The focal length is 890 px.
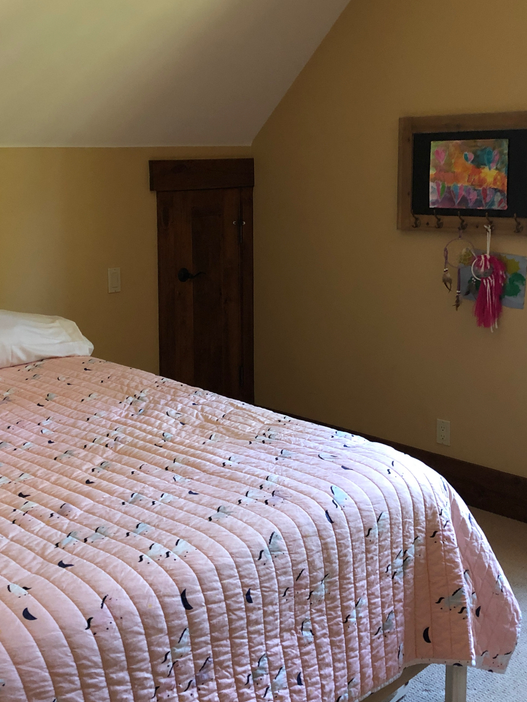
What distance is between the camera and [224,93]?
12.4 ft

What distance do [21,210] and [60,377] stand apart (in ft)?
2.77

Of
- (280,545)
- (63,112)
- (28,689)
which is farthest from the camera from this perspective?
(63,112)

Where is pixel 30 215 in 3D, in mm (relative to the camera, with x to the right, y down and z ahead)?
(-922, -536, 3487)

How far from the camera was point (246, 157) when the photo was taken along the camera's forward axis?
420 cm

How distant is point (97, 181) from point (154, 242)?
39cm

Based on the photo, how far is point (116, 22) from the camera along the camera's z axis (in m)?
3.01

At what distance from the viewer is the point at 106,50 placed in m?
3.13

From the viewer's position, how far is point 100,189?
145 inches

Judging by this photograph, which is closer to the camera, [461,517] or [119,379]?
[461,517]

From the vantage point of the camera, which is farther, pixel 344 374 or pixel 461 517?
pixel 344 374

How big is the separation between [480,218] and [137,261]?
1.47 meters

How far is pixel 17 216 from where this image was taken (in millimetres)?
3446

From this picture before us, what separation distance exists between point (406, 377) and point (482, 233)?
27.8 inches

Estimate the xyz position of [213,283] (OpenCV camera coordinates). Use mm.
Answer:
(-237, -320, 4190)

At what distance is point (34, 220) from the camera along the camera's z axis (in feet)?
11.5

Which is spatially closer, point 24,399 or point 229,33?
point 24,399

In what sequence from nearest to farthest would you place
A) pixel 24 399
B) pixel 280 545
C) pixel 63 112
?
pixel 280 545 → pixel 24 399 → pixel 63 112

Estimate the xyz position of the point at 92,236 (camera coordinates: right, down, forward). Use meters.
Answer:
(-0.71, -0.48, 3.70)

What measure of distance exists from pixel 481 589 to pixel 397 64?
220 cm

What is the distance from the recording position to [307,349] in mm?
4168

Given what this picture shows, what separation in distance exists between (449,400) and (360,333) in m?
0.51

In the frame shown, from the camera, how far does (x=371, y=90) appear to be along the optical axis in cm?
367
